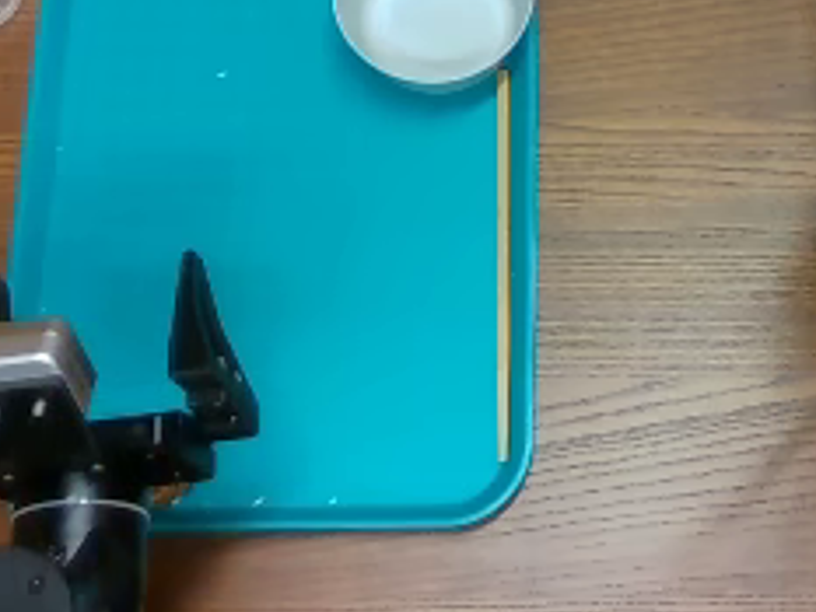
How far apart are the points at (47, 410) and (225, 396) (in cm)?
7.6
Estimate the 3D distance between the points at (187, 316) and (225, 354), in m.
0.038
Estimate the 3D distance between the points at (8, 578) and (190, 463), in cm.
12.5
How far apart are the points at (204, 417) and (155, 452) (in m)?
0.032
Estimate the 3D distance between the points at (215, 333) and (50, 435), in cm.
8.8
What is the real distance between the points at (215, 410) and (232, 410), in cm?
0.8
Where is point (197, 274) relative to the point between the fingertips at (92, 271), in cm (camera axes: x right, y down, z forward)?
5.3, 0.1, -1.3
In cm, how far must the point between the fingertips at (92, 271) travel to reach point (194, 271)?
5.5
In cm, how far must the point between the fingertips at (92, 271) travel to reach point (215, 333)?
6.9
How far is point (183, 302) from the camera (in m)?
0.720
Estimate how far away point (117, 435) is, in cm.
68.3
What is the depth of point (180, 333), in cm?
70.6
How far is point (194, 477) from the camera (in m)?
0.731
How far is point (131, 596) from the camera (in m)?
0.681
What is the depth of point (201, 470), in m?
0.722
